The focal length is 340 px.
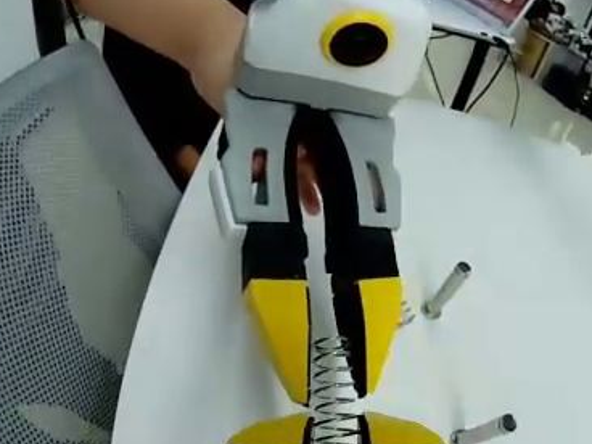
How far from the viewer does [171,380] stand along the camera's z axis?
190mm

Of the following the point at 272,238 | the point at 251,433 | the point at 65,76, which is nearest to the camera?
the point at 251,433

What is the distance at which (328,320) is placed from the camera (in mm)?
231

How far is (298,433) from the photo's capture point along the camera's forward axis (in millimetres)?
88

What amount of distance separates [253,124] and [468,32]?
1.579ft

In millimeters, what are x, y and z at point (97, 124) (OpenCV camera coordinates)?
(-150, -78, 220)

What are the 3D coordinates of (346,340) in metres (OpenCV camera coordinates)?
(0.020, 0.046, 0.127)

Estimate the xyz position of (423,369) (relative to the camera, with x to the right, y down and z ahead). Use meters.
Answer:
(0.088, 0.100, 0.207)

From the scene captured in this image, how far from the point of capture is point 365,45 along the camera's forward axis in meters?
0.12

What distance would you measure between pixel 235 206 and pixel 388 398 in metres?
0.16

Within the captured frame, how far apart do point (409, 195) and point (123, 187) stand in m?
0.27

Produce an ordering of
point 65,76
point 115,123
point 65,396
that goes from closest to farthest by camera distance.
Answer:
1. point 65,396
2. point 65,76
3. point 115,123

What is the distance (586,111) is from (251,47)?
5537 mm

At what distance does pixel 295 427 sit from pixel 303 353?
2.9 centimetres

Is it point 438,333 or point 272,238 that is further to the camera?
point 438,333

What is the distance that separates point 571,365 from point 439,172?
0.26m

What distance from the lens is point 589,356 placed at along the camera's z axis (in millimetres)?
214

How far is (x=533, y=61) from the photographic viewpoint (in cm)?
371.9

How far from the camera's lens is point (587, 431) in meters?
0.16

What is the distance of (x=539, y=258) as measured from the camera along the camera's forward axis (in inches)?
11.63

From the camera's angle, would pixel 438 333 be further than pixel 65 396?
Yes

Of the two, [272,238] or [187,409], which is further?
[187,409]

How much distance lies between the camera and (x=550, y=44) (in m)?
3.35
